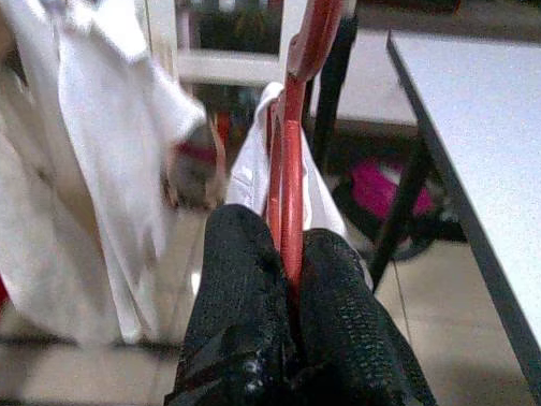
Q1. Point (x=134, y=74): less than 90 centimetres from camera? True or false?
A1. True

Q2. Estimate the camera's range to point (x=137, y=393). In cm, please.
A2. About 84.0 centimetres from the camera.

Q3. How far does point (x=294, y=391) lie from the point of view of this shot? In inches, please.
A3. Around 2.4 inches.

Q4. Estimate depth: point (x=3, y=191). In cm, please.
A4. The camera is 40.1 centimetres from point (x=3, y=191).

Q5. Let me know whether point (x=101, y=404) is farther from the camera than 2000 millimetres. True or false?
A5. False

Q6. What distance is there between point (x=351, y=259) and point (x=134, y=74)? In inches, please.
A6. Straight line: 14.3 inches.

